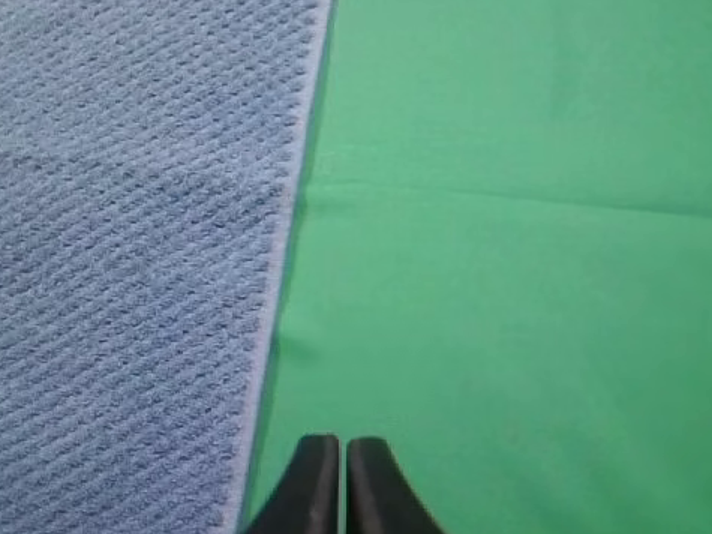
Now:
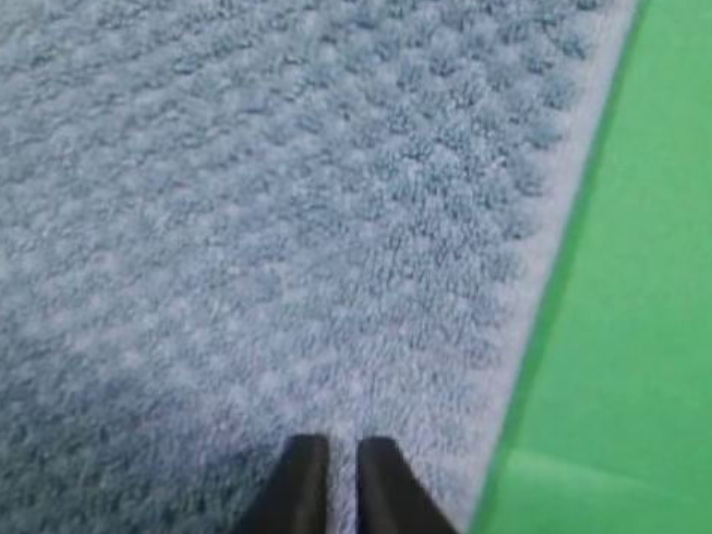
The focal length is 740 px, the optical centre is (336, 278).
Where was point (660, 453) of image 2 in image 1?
[380, 176]
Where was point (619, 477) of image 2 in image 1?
[364, 190]
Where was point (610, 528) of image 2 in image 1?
[364, 213]
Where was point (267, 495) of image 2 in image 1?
on the gripper
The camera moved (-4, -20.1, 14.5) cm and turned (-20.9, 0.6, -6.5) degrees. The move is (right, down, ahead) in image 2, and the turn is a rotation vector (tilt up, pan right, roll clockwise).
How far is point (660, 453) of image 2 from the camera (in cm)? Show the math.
Match in image 1: (380, 176)
Lens distortion: small
With the camera's turn undone = (380, 176) rotated by (20.9, -0.6, 6.5) degrees = (407, -121)
Disparity in y = -121 − 453 = -574 px
Pixels from centre = -121 − 278 = -399 px
Depth = (focal length × move down − pixels from centre × move ahead) ÷ disparity = (740 × (-20.1) − (-399) × 14.5) ÷ (-574) = (-14874 − (-5785.5)) ÷ (-574) = -9088.5 ÷ (-574) = 15.8 cm
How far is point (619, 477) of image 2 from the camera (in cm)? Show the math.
Match in image 1: (364, 190)
Lens distortion: small
With the camera's turn undone = (364, 190) rotated by (20.9, -0.6, 6.5) degrees = (387, -105)
Disparity in y = -105 − 477 = -582 px
Pixels from centre = -105 − 278 = -383 px
Depth = (focal length × move down − pixels from centre × move ahead) ÷ disparity = (740 × (-20.1) − (-383) × 14.5) ÷ (-582) = (-14874 − (-5553.5)) ÷ (-582) = -9320.5 ÷ (-582) = 16.0 cm
